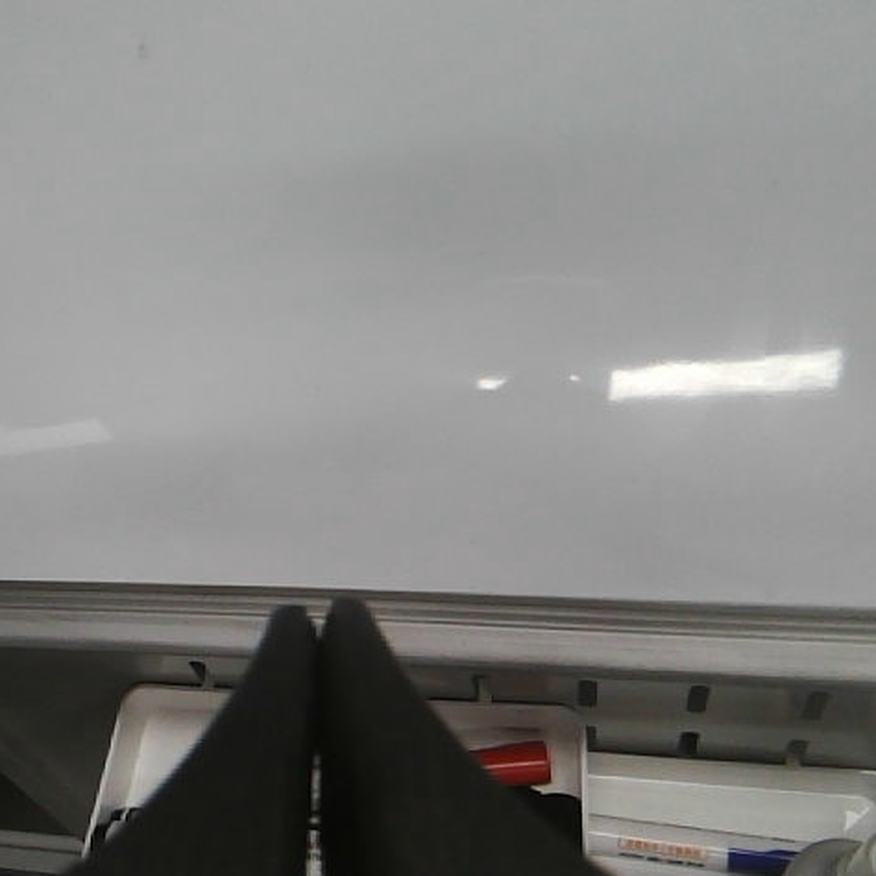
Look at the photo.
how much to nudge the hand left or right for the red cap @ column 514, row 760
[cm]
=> right: 7.7 centimeters
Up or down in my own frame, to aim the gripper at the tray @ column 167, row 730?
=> down
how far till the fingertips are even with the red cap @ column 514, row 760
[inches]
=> 7.7 inches
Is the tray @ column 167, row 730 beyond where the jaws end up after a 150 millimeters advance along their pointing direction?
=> yes
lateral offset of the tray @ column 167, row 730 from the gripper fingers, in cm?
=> left: 6.9 centimeters
